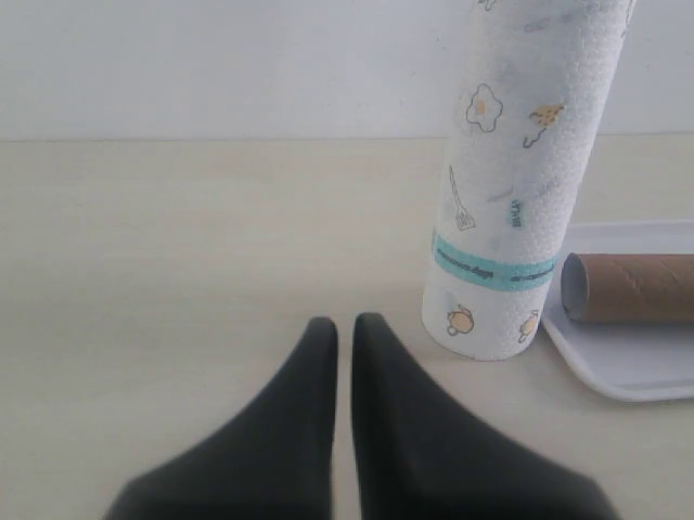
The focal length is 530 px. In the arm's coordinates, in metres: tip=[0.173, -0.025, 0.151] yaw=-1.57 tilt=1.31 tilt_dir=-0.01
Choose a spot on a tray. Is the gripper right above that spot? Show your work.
Tray: at (624, 374)
Where the gripper would land: below the image
Error right in the image ≈ 0.189 m
Error up in the image ≈ 0.155 m
Image right, in the arm's axes = (cos(yaw), sin(yaw)) = (cos(-1.57), sin(-1.57)) = (0.001, -1.000)
Image up, in the arm's axes = (-sin(yaw), cos(yaw)) = (1.000, 0.001)
Move = error right × image right + error up × image up = 0.189 × (0.001, -1.000) + 0.155 × (1.000, 0.001) = (0.155, -0.189) m
New position = tip + move = (0.173, -0.025) + (0.155, -0.189) = (0.328, -0.214) m
Distance to move = √(0.155² + (-0.189)²) = 0.244 m
Lined up (within 0.02 m)? 0.244 ≥ 0.02, so no
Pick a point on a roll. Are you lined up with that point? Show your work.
Roll: at (510, 195)
Where the gripper would land: below the image
Error right in the image ≈ 0.094 m
Error up in the image ≈ 0.179 m
Image right, in the arm's axes = (cos(yaw), sin(yaw)) = (cos(-1.57), sin(-1.57)) = (0.001, -1.000)
Image up, in the arm's axes = (-sin(yaw), cos(yaw)) = (1.000, 0.001)
Move = error right × image right + error up × image up = 0.094 × (0.001, -1.000) + 0.179 × (1.000, 0.001) = (0.179, -0.094) m
New position = tip + move = (0.173, -0.025) + (0.179, -0.094) = (0.352, -0.119) m
Distance to move = √(0.179² + (-0.094)²) = 0.202 m
Lined up (within 0.02 m)? 0.202 ≥ 0.02, so no
